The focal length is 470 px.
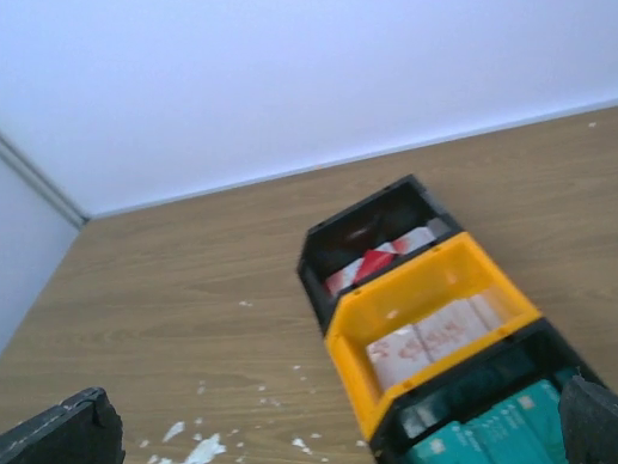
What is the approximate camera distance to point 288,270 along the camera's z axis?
2.088ft

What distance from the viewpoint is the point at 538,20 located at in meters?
0.569

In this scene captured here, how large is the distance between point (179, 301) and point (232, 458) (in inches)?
10.57

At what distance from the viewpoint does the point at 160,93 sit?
2.479ft

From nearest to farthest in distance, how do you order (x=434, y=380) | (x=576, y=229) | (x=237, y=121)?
(x=434, y=380) → (x=576, y=229) → (x=237, y=121)

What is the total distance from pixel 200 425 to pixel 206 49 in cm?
50.3

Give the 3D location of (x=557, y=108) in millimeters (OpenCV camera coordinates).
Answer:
(351, -175, 644)

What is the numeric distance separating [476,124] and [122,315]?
60.4 cm

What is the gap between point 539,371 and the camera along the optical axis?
39.6 centimetres

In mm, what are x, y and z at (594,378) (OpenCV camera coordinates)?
(202, 104, 313)

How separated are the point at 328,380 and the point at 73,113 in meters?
0.641

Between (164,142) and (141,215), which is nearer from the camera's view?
(164,142)

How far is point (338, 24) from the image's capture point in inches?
24.48

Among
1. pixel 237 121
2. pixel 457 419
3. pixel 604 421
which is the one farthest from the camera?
pixel 237 121

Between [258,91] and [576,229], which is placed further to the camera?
[258,91]

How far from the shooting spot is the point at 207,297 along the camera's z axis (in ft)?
2.193

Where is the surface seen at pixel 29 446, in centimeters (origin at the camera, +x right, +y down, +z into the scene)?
(-4.2, 3.2, 7.0)

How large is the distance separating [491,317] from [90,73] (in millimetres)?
686

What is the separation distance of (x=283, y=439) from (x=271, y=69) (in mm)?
496

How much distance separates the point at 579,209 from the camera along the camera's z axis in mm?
508

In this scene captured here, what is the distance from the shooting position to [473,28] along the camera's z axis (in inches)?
23.26

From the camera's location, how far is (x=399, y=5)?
589 millimetres

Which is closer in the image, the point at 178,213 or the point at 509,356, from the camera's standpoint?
the point at 509,356
